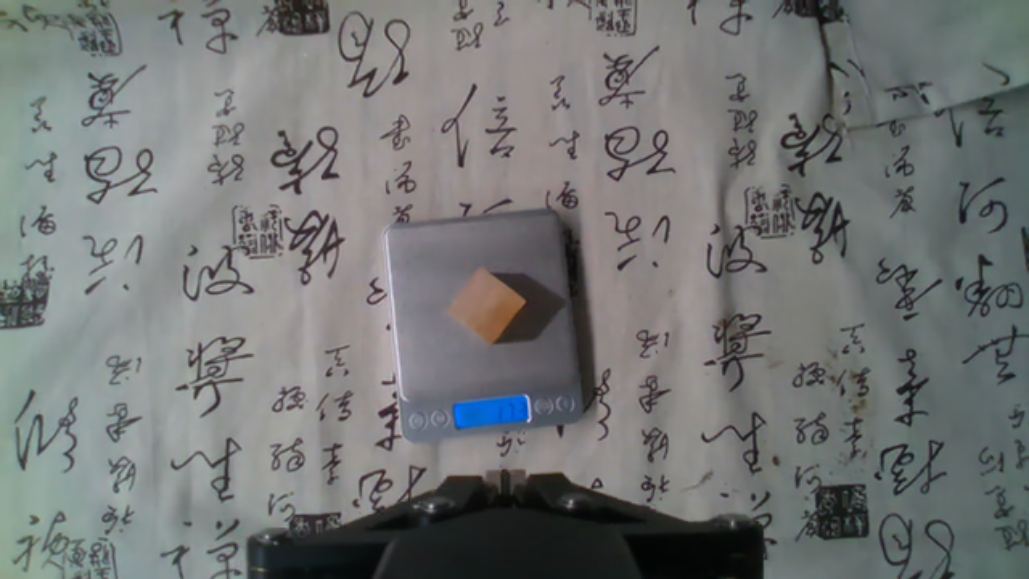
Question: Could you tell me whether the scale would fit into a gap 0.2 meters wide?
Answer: yes

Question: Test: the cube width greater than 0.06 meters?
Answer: no

